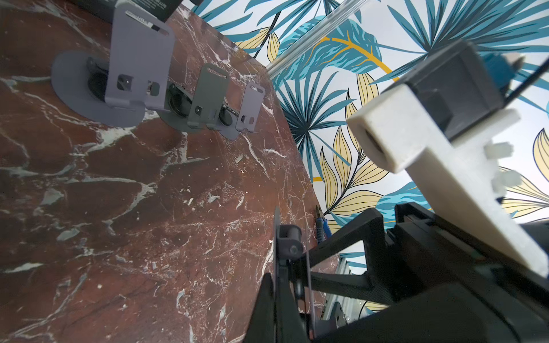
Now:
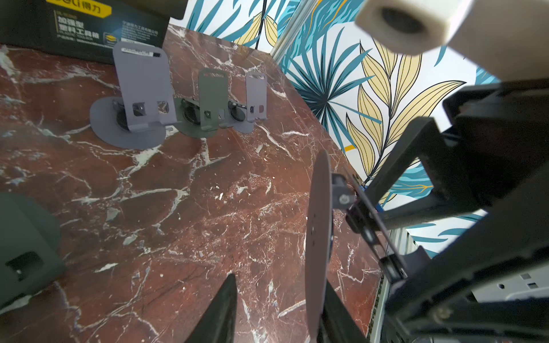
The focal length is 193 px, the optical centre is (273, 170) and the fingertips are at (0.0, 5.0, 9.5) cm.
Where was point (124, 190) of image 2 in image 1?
[76, 170]
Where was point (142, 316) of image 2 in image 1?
[59, 340]
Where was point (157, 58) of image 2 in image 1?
[162, 35]
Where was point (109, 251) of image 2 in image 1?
[34, 245]
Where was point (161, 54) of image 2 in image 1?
[165, 31]
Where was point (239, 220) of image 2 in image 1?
[204, 232]
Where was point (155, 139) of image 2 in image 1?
[130, 118]
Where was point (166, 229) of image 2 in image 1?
[118, 228]
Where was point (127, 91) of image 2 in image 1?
[118, 58]
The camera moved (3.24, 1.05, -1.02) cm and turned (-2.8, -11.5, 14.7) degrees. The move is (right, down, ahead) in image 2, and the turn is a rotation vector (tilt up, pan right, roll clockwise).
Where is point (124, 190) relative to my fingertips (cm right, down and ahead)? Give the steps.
In image 1: (76, 170)
Lens distortion: small
Without the rotation = (76, 170) rotated by (2.8, 11.5, -14.7) degrees = (147, 199)
Shift in x = 147 - 124 = 23 px
Pixels from centre = 147 - 273 = -126 px
Depth = (focal length * move right - pixels from centre * move ahead) / shift = (193 * 3.24 - (-126) * (-1.02)) / 23 = (625.32 - 128.52) / 23 = 496.8 / 23 = 21.6 cm
Right of the camera: about -16.7 cm
Down from the camera: about 2.0 cm
From the fingertips = (right, down, depth) - fingertips = (-16.7, 2.0, 21.6) - (0.0, 5.0, 9.5) = (-16.7, -3.0, 12.1) cm
Between the fingers? no
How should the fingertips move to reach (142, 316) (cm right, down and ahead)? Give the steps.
In image 1: (59, 340)
Lens distortion: small
Without the rotation = (59, 340) rotated by (2.8, 11.5, -14.7) degrees = (173, 336)
Shift in x = 173 - 142 = 31 px
Pixels from centre = 173 - 273 = -100 px
Depth = (focal length * move right - pixels from centre * move ahead) / shift = (193 * 3.24 - (-100) * (-1.02)) / 31 = (625.32 - 102) / 31 = 523.32 / 31 = 16.9 cm
Right of the camera: about -11.6 cm
Down from the camera: about 12.0 cm
From the fingertips = (right, down, depth) - fingertips = (-11.6, 12.0, 16.9) - (0.0, 5.0, 9.5) = (-11.6, 7.0, 7.4) cm
Between the fingers? no
